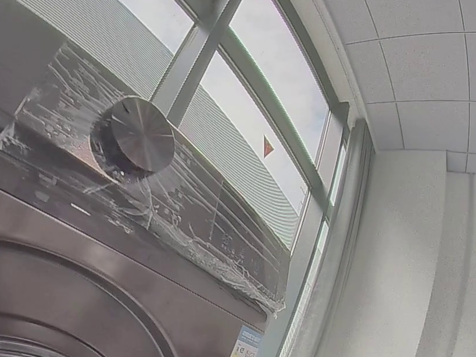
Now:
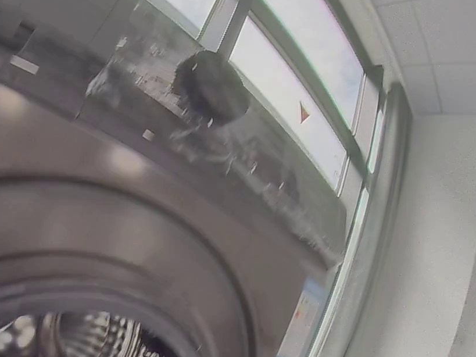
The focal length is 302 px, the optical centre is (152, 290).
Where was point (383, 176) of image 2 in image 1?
[344, 209]
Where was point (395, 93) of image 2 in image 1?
[359, 129]
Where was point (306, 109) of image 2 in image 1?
[270, 143]
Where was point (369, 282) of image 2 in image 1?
[327, 313]
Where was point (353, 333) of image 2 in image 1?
out of view
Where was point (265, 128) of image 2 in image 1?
[198, 176]
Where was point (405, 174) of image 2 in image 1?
[365, 208]
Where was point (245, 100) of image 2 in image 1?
[170, 151]
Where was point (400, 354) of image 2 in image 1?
out of view
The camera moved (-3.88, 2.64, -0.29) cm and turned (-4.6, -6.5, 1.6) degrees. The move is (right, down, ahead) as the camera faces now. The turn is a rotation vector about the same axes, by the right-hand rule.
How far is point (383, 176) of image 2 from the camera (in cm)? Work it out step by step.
Match in image 1: (344, 209)
Lens distortion: too large to triangulate
Estimated depth ≈ 188.0 cm
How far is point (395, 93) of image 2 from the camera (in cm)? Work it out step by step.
Match in image 1: (359, 129)
Lens distortion: too large to triangulate
Estimated depth ≈ 183.7 cm
